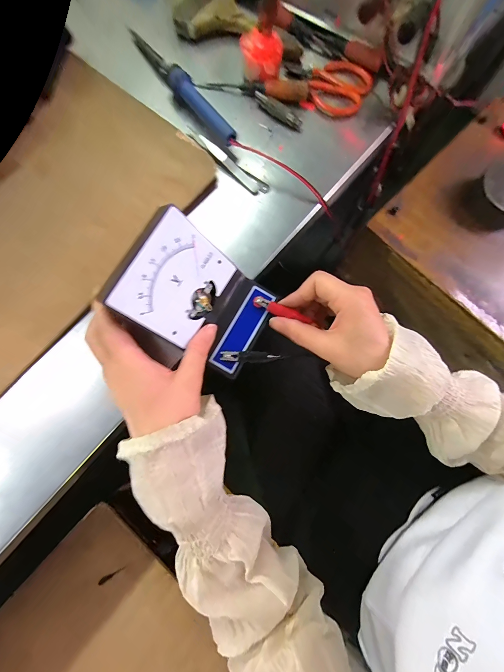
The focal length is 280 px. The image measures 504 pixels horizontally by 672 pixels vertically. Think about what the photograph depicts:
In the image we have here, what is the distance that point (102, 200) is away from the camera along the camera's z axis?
31.1cm

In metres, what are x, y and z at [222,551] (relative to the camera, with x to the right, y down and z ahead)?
(-0.024, 0.176, 0.227)

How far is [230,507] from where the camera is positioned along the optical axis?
25.2 centimetres

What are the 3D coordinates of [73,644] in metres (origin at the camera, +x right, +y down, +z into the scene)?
(-0.255, 0.439, 0.395)

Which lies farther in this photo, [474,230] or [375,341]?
[474,230]

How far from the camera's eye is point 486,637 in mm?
157

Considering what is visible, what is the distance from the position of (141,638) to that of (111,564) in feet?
0.350

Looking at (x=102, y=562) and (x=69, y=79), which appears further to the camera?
(x=102, y=562)

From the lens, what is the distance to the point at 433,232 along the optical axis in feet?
1.463

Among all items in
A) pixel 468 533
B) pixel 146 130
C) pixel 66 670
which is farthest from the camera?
pixel 66 670

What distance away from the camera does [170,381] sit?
0.770ft

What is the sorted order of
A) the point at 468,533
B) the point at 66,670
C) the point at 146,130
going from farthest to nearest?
the point at 66,670, the point at 146,130, the point at 468,533

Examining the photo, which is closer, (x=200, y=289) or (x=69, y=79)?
(x=200, y=289)

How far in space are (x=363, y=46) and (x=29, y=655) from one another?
94.3 cm

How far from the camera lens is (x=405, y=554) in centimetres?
28.8

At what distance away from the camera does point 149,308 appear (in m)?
0.223

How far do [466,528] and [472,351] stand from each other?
0.353 metres

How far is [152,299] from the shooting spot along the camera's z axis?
22.4 cm

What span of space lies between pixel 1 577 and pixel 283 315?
66.8cm

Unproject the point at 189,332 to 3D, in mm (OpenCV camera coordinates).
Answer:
(-57, -3, 253)

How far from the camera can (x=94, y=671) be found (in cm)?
38.3

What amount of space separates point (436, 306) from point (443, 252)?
8.6cm

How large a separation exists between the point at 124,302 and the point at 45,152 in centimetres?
27.0
